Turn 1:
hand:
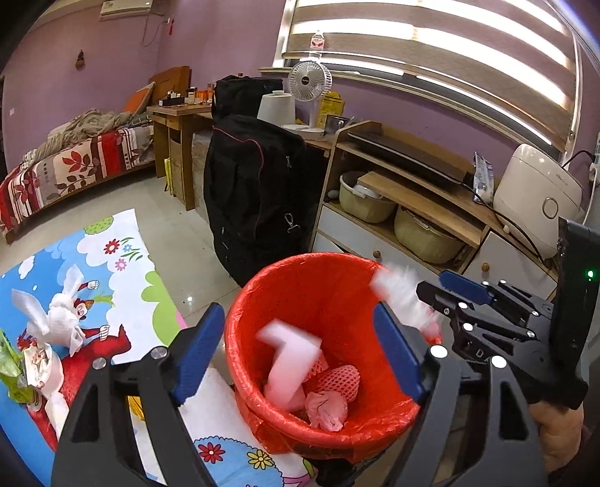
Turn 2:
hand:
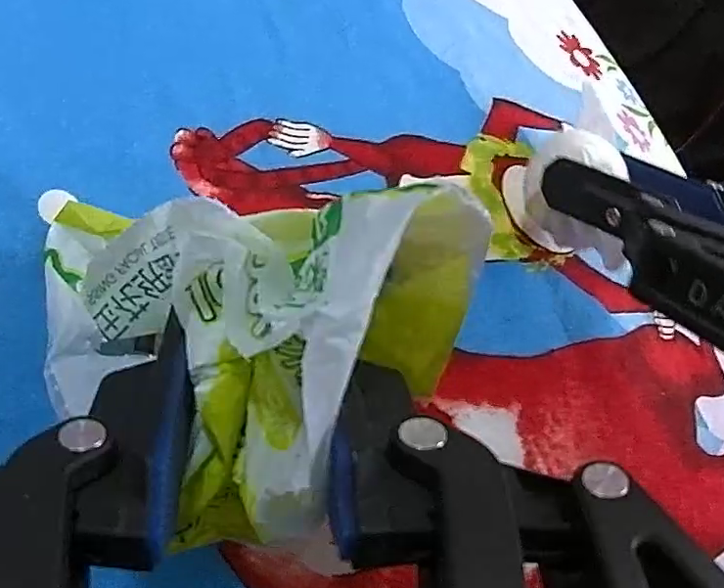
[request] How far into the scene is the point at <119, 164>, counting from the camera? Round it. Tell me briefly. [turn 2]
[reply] 7in.
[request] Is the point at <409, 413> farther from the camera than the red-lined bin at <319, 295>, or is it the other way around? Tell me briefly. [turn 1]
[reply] The red-lined bin at <319, 295>.
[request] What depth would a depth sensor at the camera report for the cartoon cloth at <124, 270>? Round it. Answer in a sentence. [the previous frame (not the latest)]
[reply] It's roughly 12in from the lens.
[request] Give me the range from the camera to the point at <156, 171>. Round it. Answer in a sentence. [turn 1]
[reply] I'd estimate 71in.
